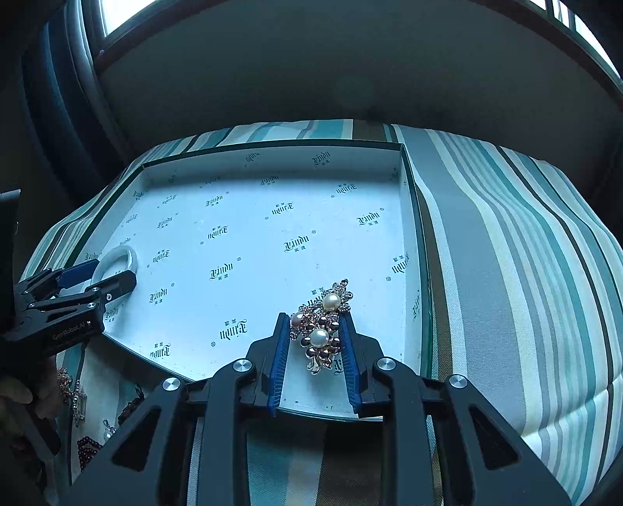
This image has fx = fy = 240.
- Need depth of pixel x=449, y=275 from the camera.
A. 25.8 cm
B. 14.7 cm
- B.
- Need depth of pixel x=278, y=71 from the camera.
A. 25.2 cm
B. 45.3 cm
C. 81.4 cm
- B.
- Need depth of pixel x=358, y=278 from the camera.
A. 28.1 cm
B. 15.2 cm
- B.
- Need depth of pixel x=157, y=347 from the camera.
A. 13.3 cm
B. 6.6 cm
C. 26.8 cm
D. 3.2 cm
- A.
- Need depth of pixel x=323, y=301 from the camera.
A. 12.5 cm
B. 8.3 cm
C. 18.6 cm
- A.
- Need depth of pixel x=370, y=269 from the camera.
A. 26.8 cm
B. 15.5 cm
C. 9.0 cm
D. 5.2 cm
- B.
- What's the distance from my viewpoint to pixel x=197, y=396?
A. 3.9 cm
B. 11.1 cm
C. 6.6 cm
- C.
